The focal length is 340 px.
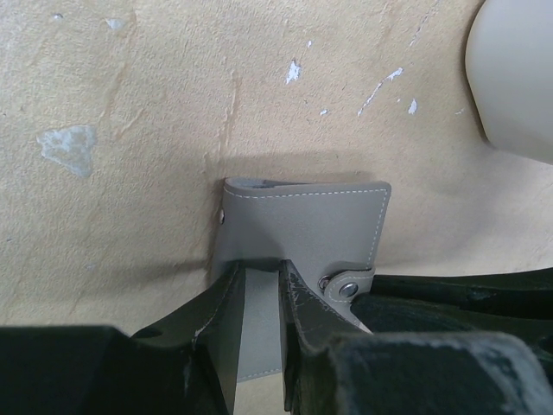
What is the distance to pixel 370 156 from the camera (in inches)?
6.69

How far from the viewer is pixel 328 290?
0.533 feet

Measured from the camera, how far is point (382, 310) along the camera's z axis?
0.156 metres

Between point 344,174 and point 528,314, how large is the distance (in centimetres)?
10.0

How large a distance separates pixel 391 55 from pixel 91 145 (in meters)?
0.130

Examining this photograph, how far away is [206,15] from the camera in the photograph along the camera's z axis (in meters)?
0.112

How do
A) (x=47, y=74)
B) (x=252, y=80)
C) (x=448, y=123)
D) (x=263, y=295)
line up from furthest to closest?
(x=448, y=123) → (x=263, y=295) → (x=252, y=80) → (x=47, y=74)

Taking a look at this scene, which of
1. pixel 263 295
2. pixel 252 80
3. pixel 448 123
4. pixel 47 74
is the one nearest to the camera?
pixel 47 74

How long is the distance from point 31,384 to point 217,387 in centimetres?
5.1

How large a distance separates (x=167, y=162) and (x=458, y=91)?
15.5 centimetres

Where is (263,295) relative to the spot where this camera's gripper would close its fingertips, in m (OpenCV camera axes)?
(0.000, 0.014, 0.008)

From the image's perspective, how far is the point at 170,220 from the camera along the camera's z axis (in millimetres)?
136

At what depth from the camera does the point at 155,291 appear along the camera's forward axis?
147mm

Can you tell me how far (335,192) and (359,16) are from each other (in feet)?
0.239

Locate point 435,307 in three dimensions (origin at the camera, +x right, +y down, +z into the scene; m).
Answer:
(0.068, 0.043, 0.147)

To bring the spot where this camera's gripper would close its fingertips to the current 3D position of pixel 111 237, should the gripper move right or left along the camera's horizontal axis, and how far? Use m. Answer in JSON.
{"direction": "left", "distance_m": 0.057}

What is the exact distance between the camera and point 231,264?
14.5 centimetres

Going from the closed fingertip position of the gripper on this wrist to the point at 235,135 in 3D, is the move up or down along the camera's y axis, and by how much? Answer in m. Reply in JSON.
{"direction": "up", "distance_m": 0.055}

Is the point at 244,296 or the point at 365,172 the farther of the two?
the point at 365,172

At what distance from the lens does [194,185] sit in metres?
0.135

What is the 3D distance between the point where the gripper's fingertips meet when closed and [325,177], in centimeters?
5.2

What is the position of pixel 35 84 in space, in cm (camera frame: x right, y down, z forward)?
(-7.4, -3.8, 10.0)

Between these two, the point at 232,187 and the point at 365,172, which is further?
the point at 365,172

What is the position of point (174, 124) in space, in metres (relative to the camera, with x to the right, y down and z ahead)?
(-0.039, -0.031, 0.122)

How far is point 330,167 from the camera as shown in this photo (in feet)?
0.529

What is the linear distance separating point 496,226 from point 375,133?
156mm

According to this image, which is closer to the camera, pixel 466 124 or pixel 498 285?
pixel 498 285
